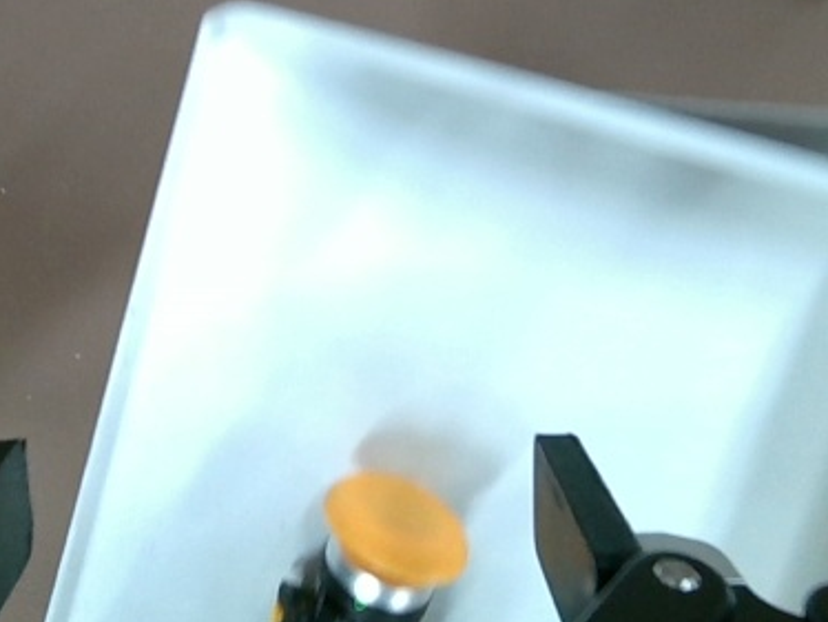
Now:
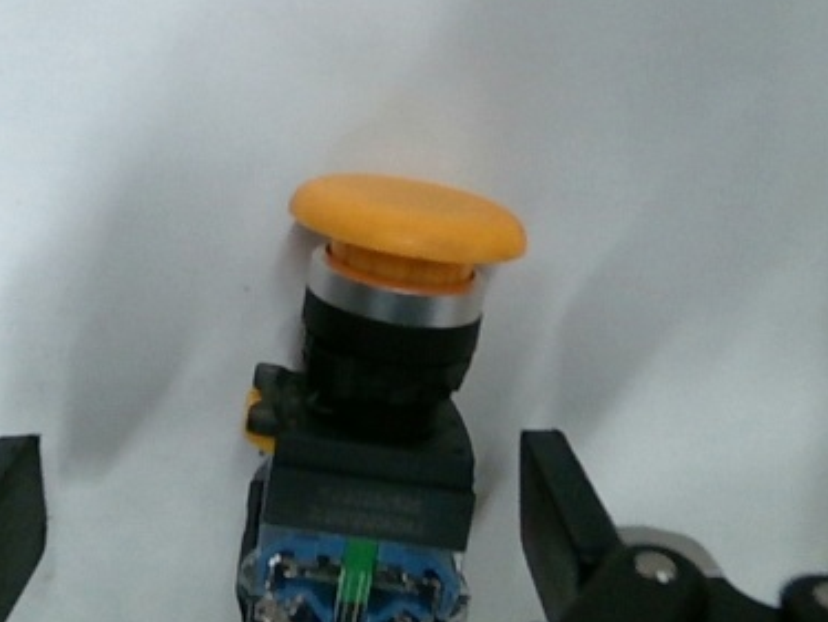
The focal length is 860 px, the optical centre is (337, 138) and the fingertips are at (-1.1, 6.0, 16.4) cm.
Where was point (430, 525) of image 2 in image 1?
out of view
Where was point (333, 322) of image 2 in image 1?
[334, 590]
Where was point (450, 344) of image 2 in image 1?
[407, 620]
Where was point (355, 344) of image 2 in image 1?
[346, 611]
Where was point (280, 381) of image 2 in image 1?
[295, 600]
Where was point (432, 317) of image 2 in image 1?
[397, 602]
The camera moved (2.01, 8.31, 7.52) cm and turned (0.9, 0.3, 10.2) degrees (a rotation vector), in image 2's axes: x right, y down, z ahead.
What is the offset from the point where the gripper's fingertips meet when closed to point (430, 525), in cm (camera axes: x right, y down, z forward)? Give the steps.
Same point in image 1: out of view, so can't triangulate
Estimated depth ≈ 15.2 cm
Right of the camera = (x − centre x) × depth / focal length = (430 − 337) × 15.2 / 860 = 1.6 cm
Down from the camera = (y − centre y) × depth / focal length = (525 − 138) × 15.2 / 860 = 6.8 cm
From the fingertips = (right, down, depth) − fingertips = (1.6, 6.8, 15.2) − (-1.1, 6.0, 16.4) = (2.7, 0.8, -1.2) cm
Would the fingertips close on that exact spot? maybe
